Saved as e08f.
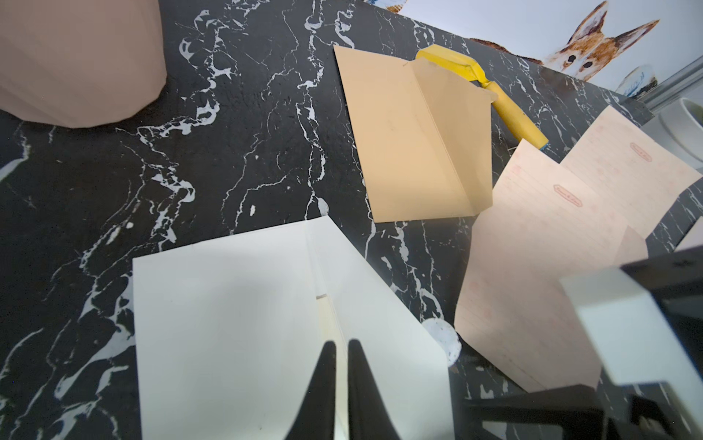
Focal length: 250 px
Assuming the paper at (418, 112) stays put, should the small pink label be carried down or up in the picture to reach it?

Up.

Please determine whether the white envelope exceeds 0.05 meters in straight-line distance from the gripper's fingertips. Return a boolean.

True

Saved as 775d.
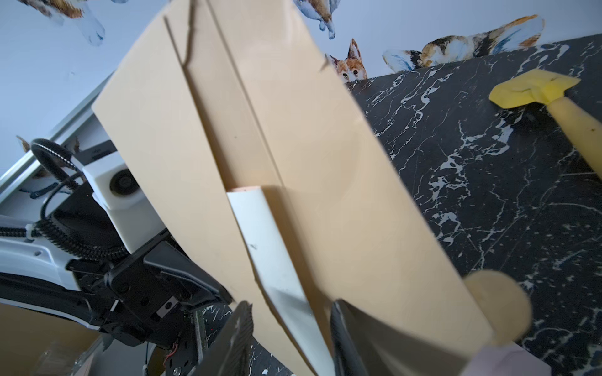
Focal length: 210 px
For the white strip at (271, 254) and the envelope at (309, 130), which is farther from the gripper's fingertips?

The envelope.

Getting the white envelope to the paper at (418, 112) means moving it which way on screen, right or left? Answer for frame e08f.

Right.

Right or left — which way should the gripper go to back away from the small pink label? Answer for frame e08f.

Left.

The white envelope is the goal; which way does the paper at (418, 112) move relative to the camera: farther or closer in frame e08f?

Closer.

